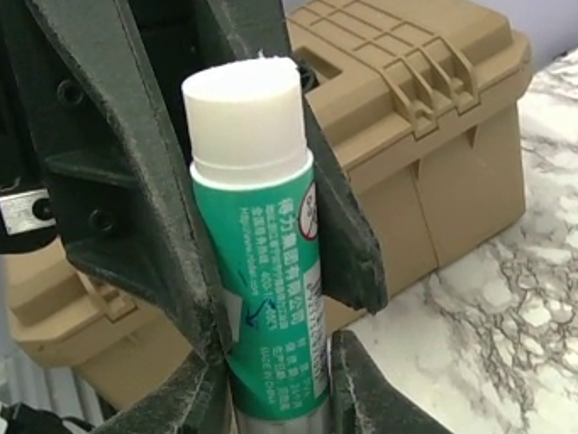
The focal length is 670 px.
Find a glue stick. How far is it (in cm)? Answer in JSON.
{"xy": [251, 170], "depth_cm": 9.8}
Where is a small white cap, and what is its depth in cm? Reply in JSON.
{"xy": [244, 105], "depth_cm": 9.2}
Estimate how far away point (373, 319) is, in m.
0.620
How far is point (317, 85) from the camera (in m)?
0.529
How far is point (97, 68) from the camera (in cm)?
11.8
